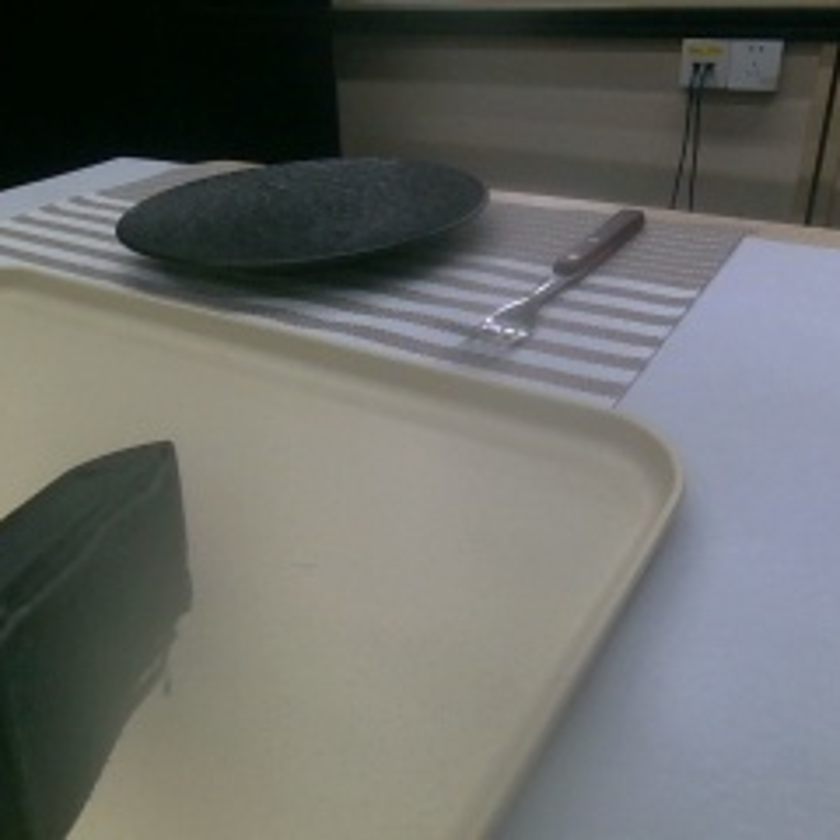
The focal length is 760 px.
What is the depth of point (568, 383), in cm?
28.6
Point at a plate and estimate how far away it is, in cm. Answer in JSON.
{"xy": [295, 218], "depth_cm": 46.1}
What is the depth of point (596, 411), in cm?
24.2
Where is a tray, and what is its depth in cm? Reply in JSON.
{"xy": [428, 509], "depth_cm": 22.0}
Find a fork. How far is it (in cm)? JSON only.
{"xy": [505, 323], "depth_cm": 33.3}
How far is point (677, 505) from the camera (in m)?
0.20
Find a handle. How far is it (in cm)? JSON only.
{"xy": [617, 229], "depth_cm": 40.9}
